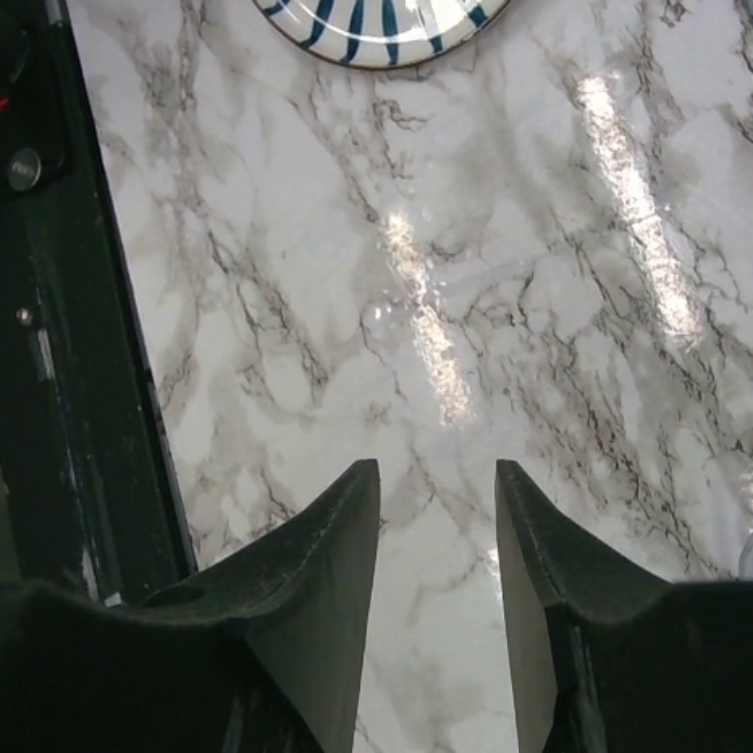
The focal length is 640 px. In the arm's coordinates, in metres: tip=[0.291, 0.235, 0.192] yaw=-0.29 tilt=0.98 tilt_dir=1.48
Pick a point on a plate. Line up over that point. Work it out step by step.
Plate: pixel (354, 33)
Going straight down, the gripper lands at: (552, 457)
Gap right in the picture: about -0.106 m
Gap up in the picture: about 0.243 m
Picture right, in the arm's axes = (cos(yaw), sin(yaw)) = (cos(-0.29), sin(-0.29)) = (0.958, -0.286)
Picture up, in the arm's axes = (-sin(yaw), cos(yaw)) = (0.286, 0.958)
Move = gap right * picture right + gap up * picture up = -0.106 * (0.958, -0.286) + 0.243 * (0.286, 0.958) = (-0.032, 0.263) m
New position = tip + move = (0.291, 0.235) + (-0.032, 0.263) = (0.259, 0.498) m
Length of the move = sqrt((-0.032)^2 + 0.263^2) = 0.265 m
Lined up already (within 0.02 m)? 0.265 >= 0.02, so no
